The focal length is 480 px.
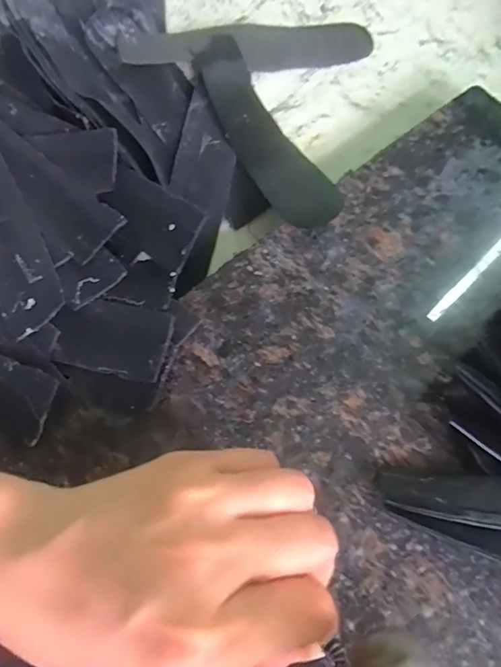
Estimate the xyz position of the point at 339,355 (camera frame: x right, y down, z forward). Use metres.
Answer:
(0.045, 0.011, 0.242)

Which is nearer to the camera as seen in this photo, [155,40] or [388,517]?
[388,517]

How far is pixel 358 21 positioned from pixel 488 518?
0.337 meters

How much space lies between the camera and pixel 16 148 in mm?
282

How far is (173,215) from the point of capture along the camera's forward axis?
24.4 cm

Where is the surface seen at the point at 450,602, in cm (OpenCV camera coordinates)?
(8.6, 11.7, 20.6)

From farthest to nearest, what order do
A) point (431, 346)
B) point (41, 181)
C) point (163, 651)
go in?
point (41, 181) → point (431, 346) → point (163, 651)

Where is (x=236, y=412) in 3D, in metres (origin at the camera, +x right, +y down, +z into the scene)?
(-0.007, 0.039, 0.234)

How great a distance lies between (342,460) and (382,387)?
0.042m

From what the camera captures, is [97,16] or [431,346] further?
[97,16]

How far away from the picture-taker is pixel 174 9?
347 millimetres

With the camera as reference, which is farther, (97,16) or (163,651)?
(97,16)

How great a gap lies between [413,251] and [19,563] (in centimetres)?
22.9

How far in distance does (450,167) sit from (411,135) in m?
0.031

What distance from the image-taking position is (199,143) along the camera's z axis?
299 millimetres

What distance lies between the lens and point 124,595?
15.0 centimetres

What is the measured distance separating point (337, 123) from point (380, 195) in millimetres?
80

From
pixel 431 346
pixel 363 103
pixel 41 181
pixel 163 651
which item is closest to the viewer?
pixel 163 651

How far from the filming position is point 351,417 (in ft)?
0.760

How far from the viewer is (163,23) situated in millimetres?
340

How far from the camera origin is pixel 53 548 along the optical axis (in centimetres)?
16.4

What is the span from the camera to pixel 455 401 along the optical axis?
233 mm

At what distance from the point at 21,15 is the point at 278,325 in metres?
0.263
